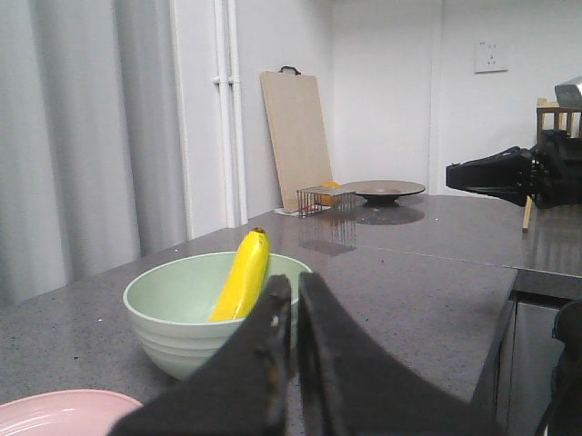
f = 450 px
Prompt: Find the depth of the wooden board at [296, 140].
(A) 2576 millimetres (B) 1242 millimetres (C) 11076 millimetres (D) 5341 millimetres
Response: B

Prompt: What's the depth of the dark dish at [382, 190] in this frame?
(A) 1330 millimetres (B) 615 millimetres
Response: A

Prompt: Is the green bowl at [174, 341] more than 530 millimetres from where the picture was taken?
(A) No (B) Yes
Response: A

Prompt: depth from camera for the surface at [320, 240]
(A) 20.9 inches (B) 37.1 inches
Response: B

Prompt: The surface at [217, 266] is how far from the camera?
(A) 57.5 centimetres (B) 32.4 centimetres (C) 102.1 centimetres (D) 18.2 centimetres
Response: A

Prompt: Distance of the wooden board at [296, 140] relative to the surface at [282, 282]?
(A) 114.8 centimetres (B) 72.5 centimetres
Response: A

